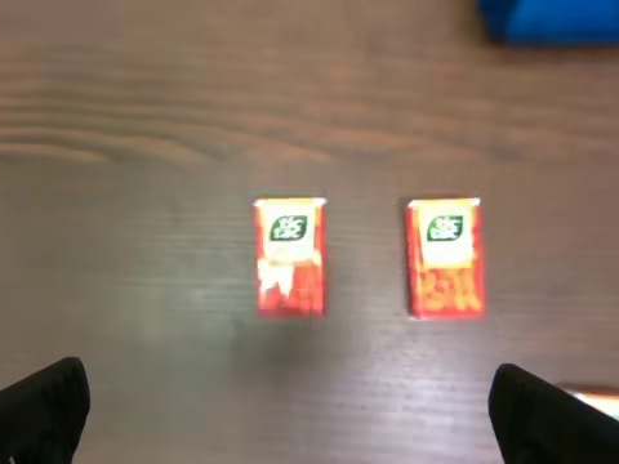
1. Range to the brown wood-grain tabletop at x=110, y=155?
1) 237 millimetres 2) 436 millimetres 3) 802 millimetres
1
2. Quick one: depth of the blue plastic tray at x=592, y=19?
1) 234 millimetres 2) 109 millimetres
1
3. Please tell me the depth of the point at x=169, y=300 as seen from the camera.
1) 227 millimetres 2) 114 millimetres
1
4. Find the depth of the point at x=252, y=206.
1) 888 millimetres 2) 458 millimetres 3) 236 millimetres
3
5. Depth of the point at x=533, y=349 from the viewer?
1) 233 millimetres 2) 500 millimetres
1
6. What's the depth of the point at x=97, y=373 in this frame?
1) 110 millimetres 2) 221 millimetres 3) 28 millimetres 4) 55 millimetres
2
7. How far does the point at x=188, y=266 lie from the point of view of this shot?
1) 774 millimetres 2) 422 millimetres 3) 126 millimetres 4) 230 millimetres
4
